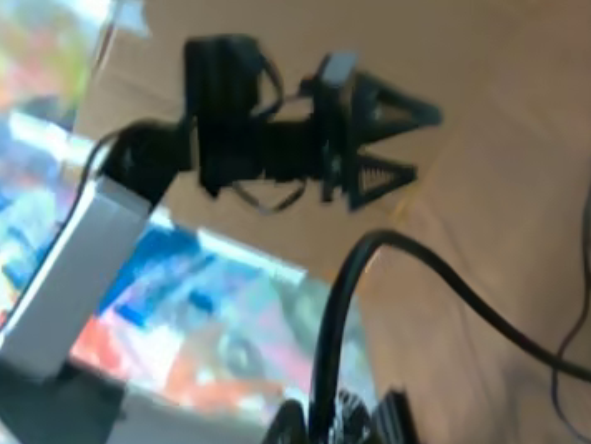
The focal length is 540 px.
Say which is more distant from the camera: point (x=19, y=376) or point (x=440, y=195).
Answer: point (x=440, y=195)
Camera distance of point (x=256, y=291)?
Answer: 1129 millimetres
Please report the distance between the lens and point (x=246, y=235).
Answer: 1051 millimetres
Can you tell if point (x=123, y=178) is closer to the camera than point (x=231, y=296)? (Y/N)
Answer: Y
Can you estimate how far point (x=19, y=376) is from point (x=246, y=235)?
Answer: 635 millimetres
Please give distance of point (x=256, y=291) from point (x=399, y=336).
Answer: 389 millimetres
I'd like the distance from the camera to point (x=399, y=336).
Answer: 827 millimetres
